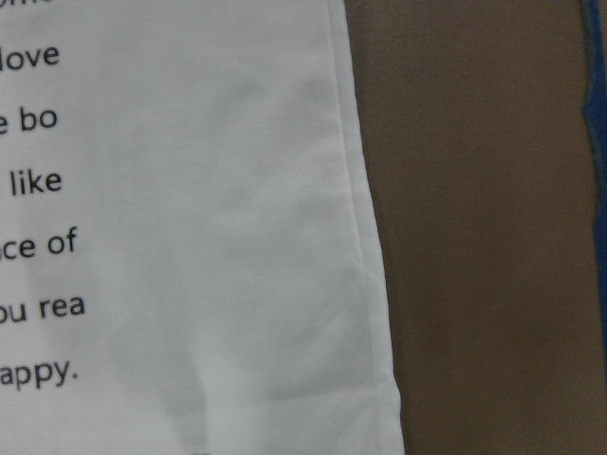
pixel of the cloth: (x=209, y=237)
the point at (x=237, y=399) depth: 15.3 centimeters
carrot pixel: not in the image
